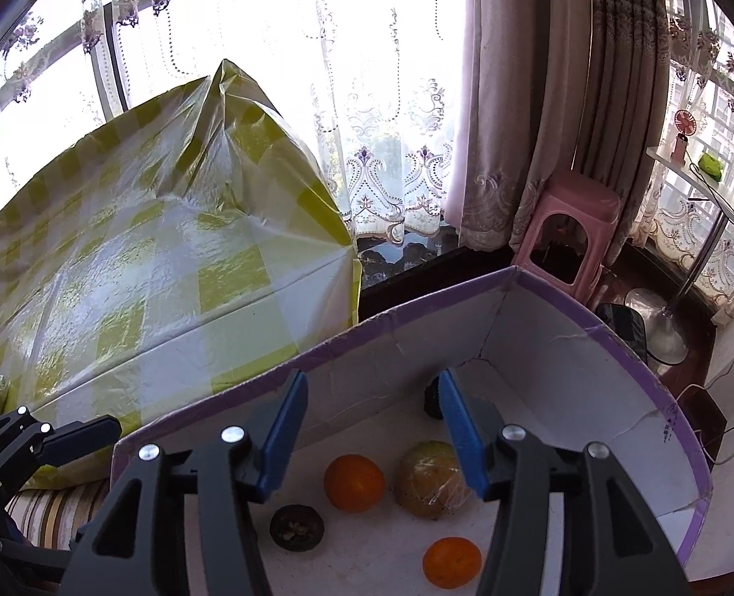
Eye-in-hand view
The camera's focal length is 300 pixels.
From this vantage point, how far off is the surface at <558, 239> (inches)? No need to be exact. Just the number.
45
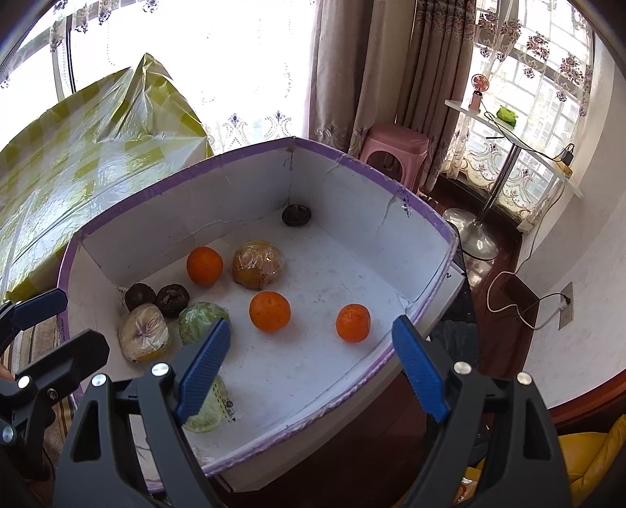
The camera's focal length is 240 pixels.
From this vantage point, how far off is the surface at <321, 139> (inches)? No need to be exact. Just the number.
40
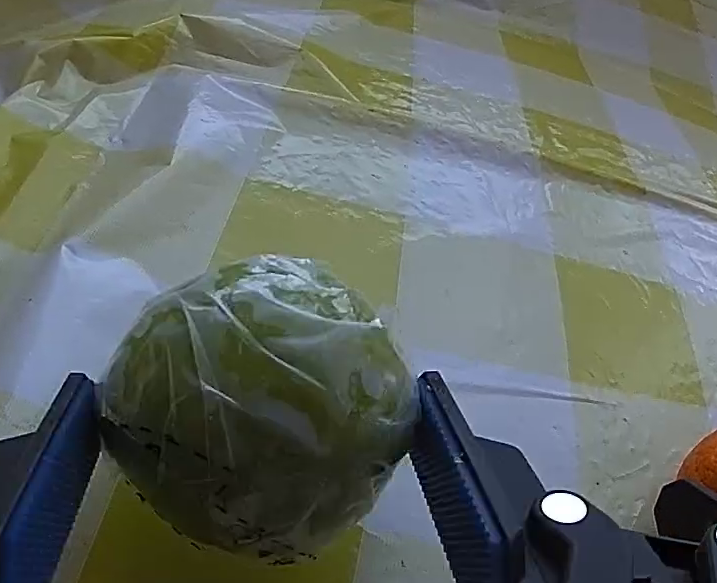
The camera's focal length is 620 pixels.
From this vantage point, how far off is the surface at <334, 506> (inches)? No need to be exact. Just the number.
4
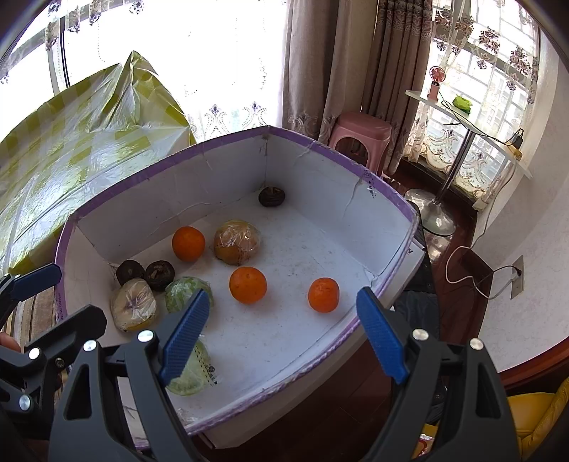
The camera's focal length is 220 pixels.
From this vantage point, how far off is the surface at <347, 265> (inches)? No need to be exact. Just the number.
11
